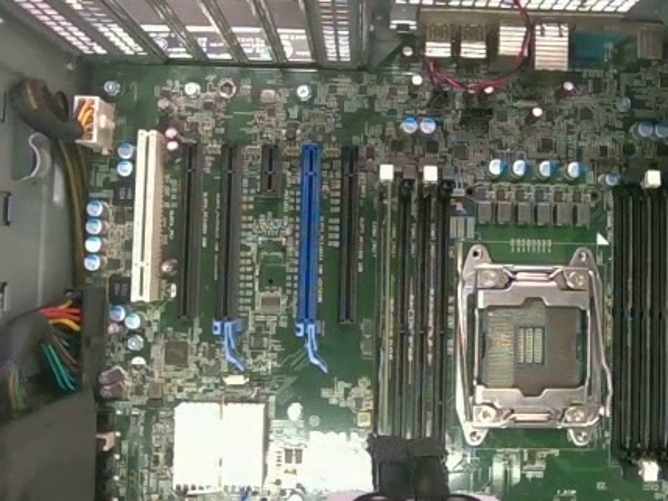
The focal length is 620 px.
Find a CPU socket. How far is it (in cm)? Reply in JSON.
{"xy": [530, 346], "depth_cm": 32.1}
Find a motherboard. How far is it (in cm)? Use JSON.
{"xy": [340, 259], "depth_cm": 32.1}
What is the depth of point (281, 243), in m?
0.322
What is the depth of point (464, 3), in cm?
29.1
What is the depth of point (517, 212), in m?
0.322
